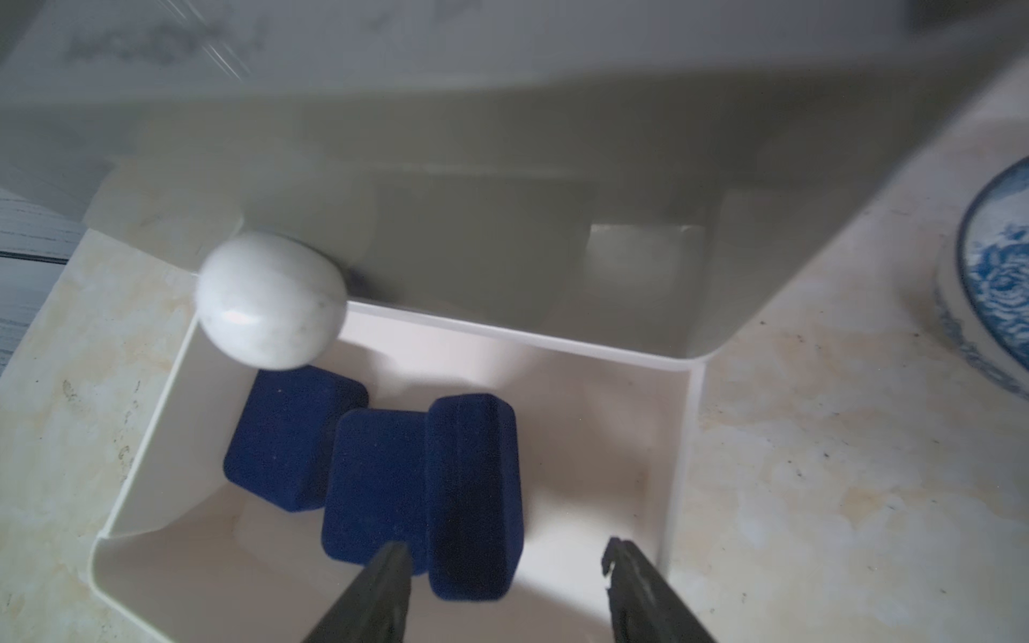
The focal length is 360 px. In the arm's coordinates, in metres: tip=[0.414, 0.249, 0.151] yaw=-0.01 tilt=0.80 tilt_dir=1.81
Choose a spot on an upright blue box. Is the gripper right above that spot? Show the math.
Upright blue box: at (472, 496)
Spot straight below the gripper: (549, 513)
Offset right in the image ≈ -0.020 m
Offset up in the image ≈ 0.009 m
Image right, in the arm's axes = (cos(yaw), sin(yaw)) = (cos(-0.01), sin(-0.01)) = (1.000, -0.010)
Image up, in the arm's axes = (-sin(yaw), cos(yaw)) = (0.010, 1.000)
Move = offset right · image right + offset up · image up = -0.020 · (1.000, -0.010) + 0.009 · (0.010, 1.000) = (-0.020, 0.009) m
Target = tip + move = (0.414, 0.249) + (-0.020, 0.009) = (0.394, 0.258) m
Length of the move = √((-0.020)² + 0.009²) = 0.022 m
Lined up (within 0.02 m)? 0.022 ≥ 0.02, so no
